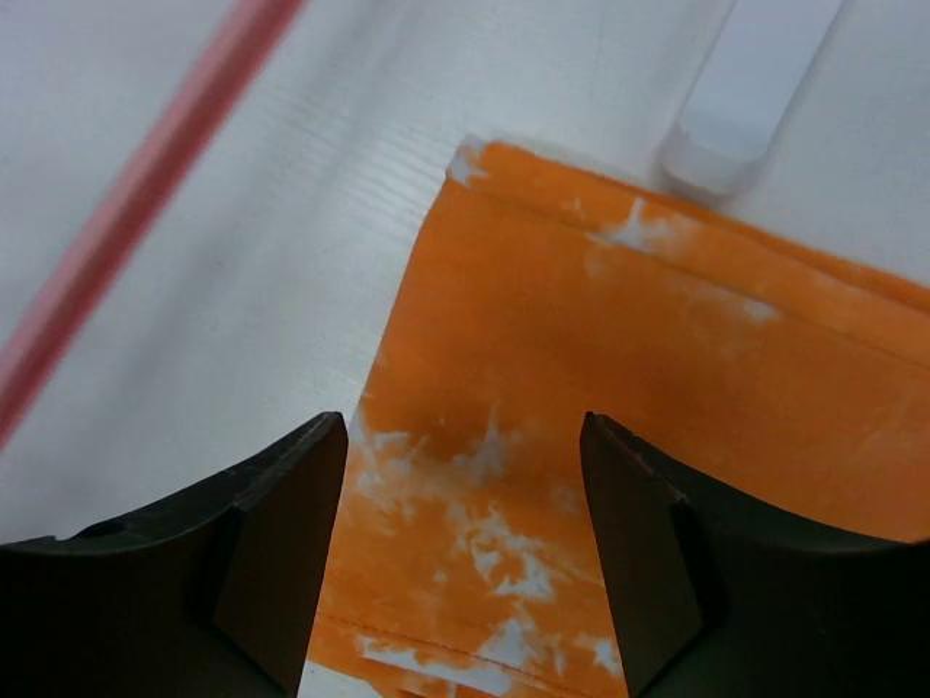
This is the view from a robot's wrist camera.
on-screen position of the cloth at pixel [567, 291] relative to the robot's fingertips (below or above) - above
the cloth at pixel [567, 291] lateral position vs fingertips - 3.5 cm right
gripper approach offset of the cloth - 5.5 cm
